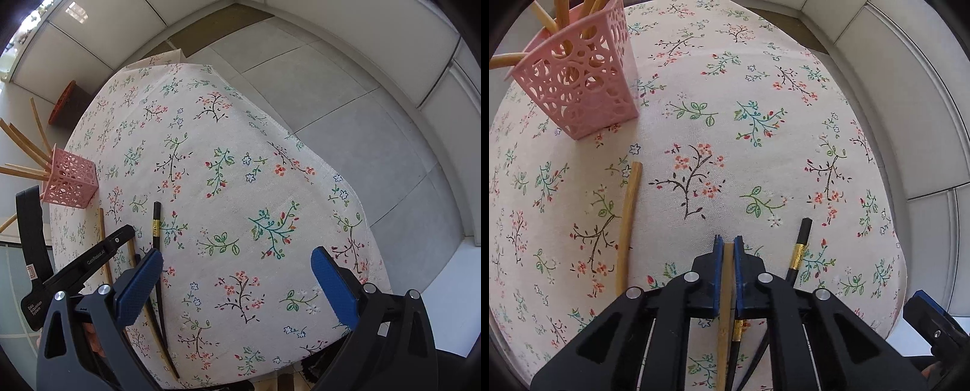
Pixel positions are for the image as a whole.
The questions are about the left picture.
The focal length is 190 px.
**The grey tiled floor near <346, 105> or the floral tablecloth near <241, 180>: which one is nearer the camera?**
The floral tablecloth.

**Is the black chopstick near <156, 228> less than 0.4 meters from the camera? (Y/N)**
Y.

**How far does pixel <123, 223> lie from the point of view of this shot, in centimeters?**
22.9 centimeters.

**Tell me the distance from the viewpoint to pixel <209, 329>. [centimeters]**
16.8 centimeters.

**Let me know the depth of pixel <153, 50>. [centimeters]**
75.9 centimeters.

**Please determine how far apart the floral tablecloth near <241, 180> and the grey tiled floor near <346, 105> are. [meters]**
0.451 meters.

